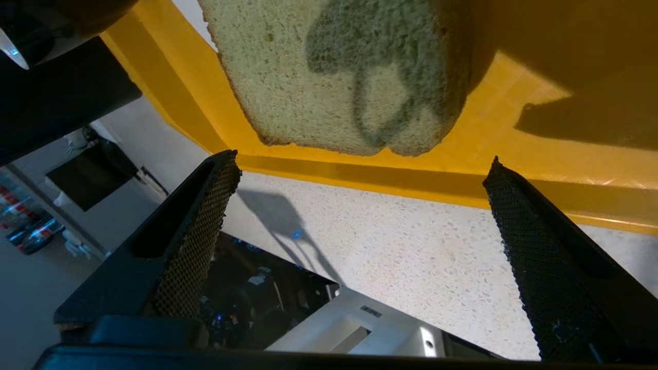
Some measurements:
- Is the separation between the bread at 339,77 and the camera under 0.08 metres?
A) No B) Yes
- A
- the depth at the spot at pixel 350,44?
A) 0.068 metres B) 0.039 metres C) 0.118 metres D) 0.023 metres
- C
- What distance separates the spot at pixel 364,337 from the camera?
A) 0.450 metres B) 0.921 metres
- A
